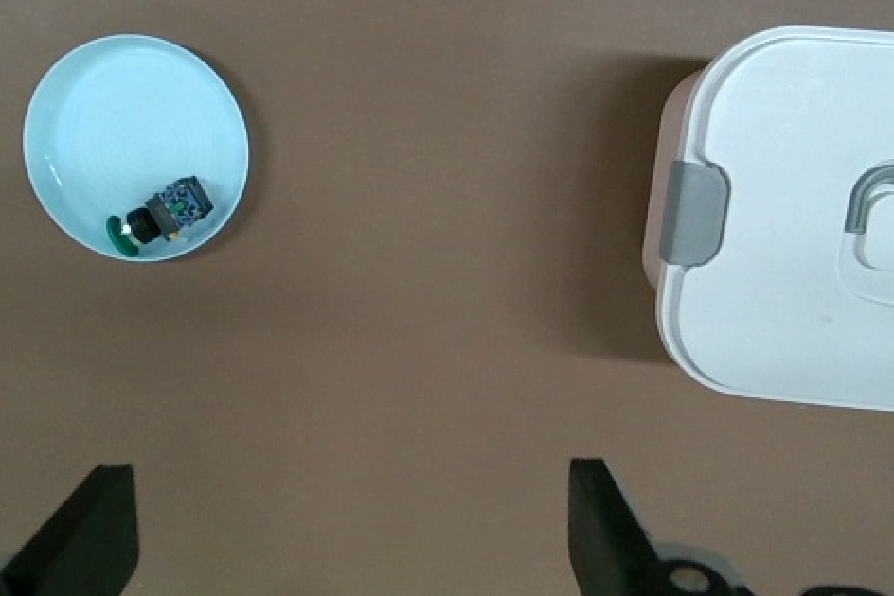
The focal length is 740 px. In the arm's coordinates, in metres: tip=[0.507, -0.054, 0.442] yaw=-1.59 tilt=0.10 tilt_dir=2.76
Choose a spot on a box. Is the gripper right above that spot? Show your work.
Box: pixel (853, 227)
Where the gripper would land: (410, 173)
Gap right in the picture ≈ 0.276 m
Gap up in the picture ≈ -0.015 m
Picture right, in the arm's axes = (cos(yaw), sin(yaw)) = (cos(-1.59), sin(-1.59)) = (-0.019, -1.000)
Picture up, in the arm's axes = (-sin(yaw), cos(yaw)) = (1.000, -0.019)
Move = gap right · picture right + gap up · picture up = 0.276 · (-0.019, -1.000) + (-0.015) · (1.000, -0.019) = (-0.020, -0.276) m
Goal = tip + move = (0.507, -0.054) + (-0.020, -0.276) = (0.487, -0.330) m
Length of the move = √((-0.020)² + (-0.276)²) = 0.277 m
Lined up (within 0.02 m)? 0.277 ≥ 0.02, so no
